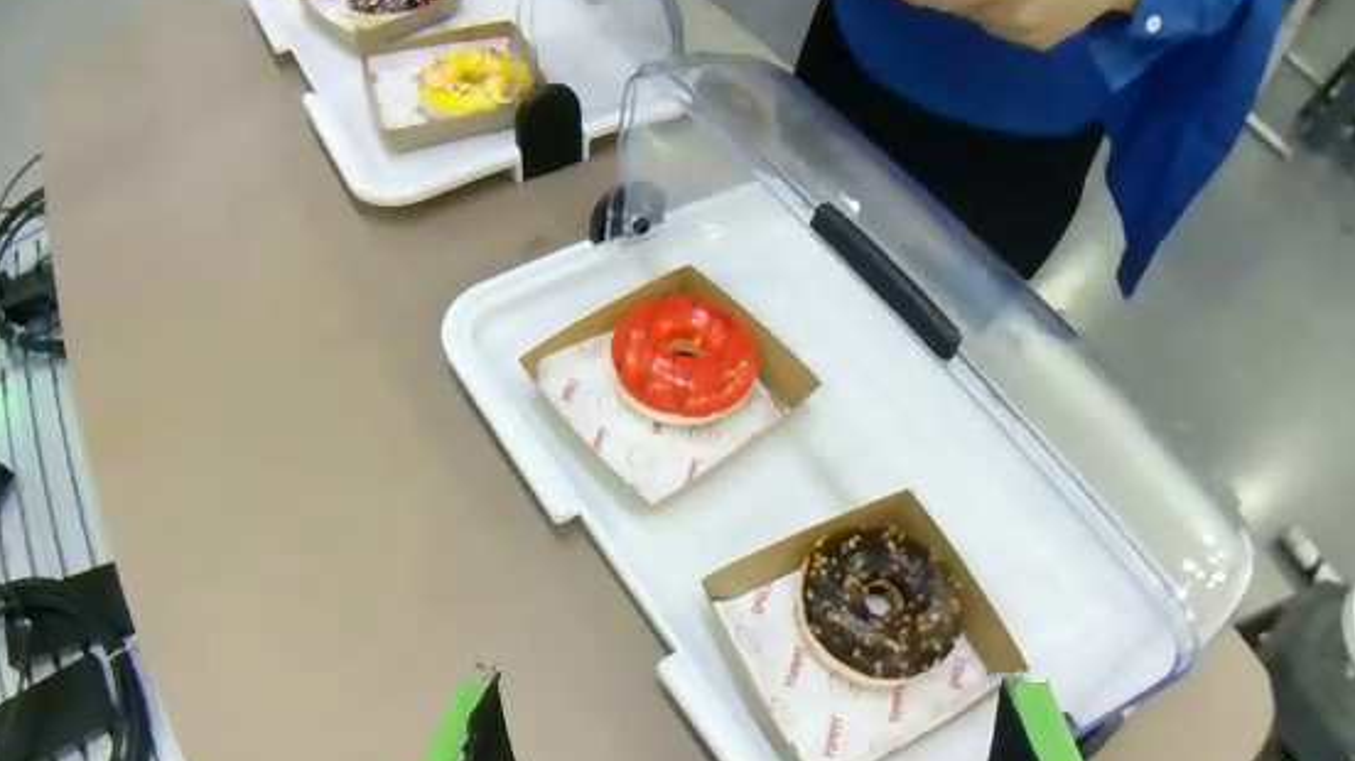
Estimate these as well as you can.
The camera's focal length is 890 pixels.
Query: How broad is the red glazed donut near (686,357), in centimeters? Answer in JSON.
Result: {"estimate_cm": 9.0}
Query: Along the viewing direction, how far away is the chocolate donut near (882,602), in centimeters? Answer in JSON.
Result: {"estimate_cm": 48.3}
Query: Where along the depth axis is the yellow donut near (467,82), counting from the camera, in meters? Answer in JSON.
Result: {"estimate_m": 0.676}
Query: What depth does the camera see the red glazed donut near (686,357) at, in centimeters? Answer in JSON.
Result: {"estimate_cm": 54.2}
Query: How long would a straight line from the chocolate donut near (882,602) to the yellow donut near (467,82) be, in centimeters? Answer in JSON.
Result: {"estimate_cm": 53.4}
